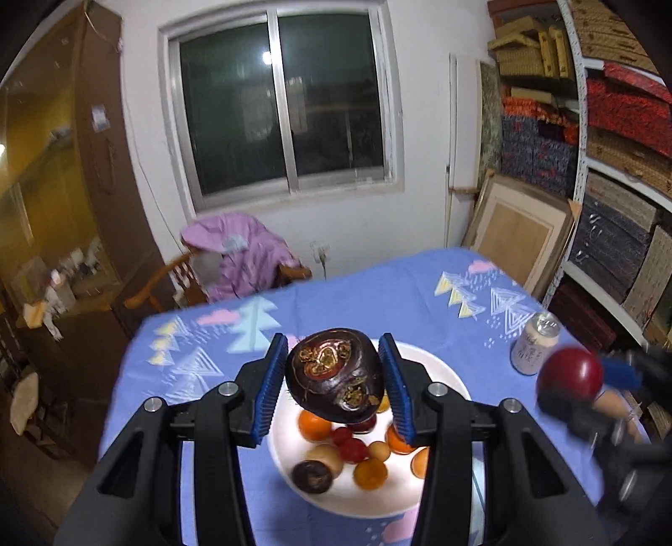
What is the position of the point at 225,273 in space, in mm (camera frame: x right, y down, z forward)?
(-451, -16, 1034)

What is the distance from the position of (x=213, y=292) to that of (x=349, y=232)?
766mm

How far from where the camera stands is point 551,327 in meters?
0.275

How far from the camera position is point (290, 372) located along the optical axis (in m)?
0.108

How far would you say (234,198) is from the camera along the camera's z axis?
128.2 centimetres

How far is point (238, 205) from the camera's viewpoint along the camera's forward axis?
127.5 cm

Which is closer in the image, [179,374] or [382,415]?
[382,415]

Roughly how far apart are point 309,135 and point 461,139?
841mm

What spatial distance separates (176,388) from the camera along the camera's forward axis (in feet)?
1.174

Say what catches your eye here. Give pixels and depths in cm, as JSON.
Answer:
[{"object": "white plate", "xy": [437, 370], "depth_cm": 32.9}, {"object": "dark purple fruit", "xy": [335, 374], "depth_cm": 10.0}, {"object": "can", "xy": [534, 350], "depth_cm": 28.2}]

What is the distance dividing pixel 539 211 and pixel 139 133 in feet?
6.421

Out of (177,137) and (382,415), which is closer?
(382,415)

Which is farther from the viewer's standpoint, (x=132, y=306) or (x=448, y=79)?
(x=448, y=79)

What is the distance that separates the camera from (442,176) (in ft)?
4.287

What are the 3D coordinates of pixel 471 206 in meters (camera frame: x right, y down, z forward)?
(0.874, -0.442, 1.409)

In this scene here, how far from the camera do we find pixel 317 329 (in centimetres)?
45.3

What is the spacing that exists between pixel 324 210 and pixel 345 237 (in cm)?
19.4

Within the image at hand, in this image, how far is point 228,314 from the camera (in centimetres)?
50.6
